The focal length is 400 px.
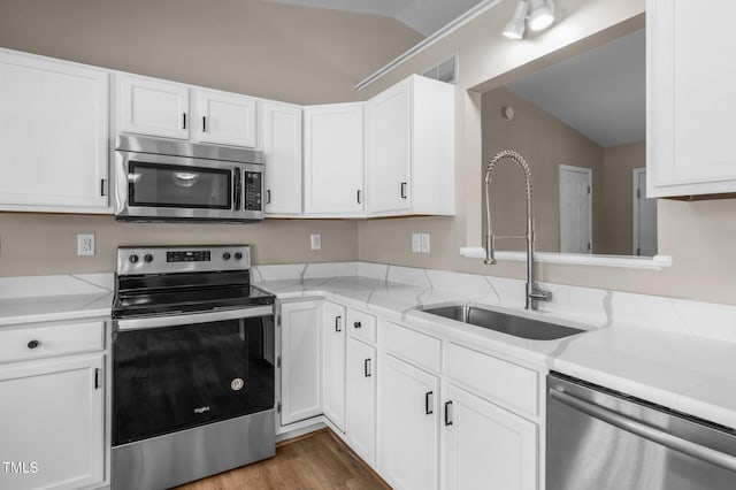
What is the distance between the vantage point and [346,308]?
2.25m

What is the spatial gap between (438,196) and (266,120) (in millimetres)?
1238

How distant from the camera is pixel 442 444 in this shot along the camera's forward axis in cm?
156

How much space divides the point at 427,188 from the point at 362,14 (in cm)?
195

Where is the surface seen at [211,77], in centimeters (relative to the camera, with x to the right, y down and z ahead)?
(-109, -116, 276)

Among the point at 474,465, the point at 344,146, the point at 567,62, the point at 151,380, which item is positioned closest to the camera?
the point at 474,465

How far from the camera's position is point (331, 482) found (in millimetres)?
2043

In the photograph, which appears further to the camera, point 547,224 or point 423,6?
point 547,224

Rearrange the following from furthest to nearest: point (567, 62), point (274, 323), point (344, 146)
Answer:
point (567, 62), point (344, 146), point (274, 323)

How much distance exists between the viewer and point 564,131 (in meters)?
4.82

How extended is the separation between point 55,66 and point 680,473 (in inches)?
114

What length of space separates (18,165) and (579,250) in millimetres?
5459

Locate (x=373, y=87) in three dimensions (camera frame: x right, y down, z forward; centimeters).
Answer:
(4, -123, 313)

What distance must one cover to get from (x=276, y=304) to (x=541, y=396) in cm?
156

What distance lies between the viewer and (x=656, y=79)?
3.89ft

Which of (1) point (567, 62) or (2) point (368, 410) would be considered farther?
(1) point (567, 62)

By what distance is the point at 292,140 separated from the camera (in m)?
2.72

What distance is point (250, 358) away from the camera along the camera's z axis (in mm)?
2170

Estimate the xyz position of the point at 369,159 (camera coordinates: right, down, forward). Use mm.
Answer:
(12, -575, 2674)

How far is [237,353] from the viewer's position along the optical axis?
84.0 inches

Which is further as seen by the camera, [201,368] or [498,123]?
[498,123]

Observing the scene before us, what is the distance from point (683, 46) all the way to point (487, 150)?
114 inches

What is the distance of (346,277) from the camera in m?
3.21
